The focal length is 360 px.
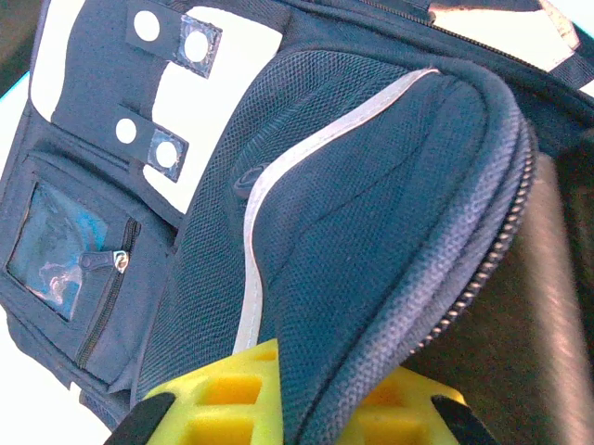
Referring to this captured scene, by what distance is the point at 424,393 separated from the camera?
62 mm

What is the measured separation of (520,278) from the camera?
0.206ft

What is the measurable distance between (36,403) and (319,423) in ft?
1.306

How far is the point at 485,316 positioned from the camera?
0.066 metres

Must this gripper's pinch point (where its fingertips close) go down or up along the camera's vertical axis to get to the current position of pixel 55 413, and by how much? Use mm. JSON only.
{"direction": "down", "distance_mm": 142}

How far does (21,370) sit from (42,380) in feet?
0.083

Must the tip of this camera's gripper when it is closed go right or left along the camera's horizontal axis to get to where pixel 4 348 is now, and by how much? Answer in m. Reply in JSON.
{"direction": "left", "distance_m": 0.287}

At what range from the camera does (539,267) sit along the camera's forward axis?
2.43 inches

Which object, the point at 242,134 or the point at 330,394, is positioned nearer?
the point at 330,394

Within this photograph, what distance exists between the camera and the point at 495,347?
6.5 cm

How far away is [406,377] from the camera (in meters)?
0.068

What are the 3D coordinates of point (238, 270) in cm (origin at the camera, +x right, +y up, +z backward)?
(-1.9, -1.5, -11.4)

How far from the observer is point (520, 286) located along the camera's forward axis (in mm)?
63

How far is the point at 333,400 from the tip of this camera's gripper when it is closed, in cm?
3.9

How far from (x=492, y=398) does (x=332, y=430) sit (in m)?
0.033

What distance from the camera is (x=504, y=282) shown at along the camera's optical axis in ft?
0.210

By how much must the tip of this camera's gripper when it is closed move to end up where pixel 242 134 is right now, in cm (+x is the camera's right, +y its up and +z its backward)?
(-2.0, 6.4, -2.9)

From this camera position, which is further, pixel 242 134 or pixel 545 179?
pixel 242 134

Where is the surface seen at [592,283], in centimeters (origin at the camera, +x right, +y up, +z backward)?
(5.3, -1.1, -6.3)

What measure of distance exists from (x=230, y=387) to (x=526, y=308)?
56 millimetres

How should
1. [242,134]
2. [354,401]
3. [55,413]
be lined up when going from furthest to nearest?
[55,413] > [242,134] > [354,401]

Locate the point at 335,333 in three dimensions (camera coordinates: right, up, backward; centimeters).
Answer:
(0.6, -1.9, -6.0)

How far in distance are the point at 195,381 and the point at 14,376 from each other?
15.42 inches

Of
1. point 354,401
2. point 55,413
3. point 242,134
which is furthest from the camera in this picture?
point 55,413

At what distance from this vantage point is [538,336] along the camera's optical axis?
0.061 metres

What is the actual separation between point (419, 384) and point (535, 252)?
0.102 feet

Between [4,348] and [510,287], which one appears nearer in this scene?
[510,287]
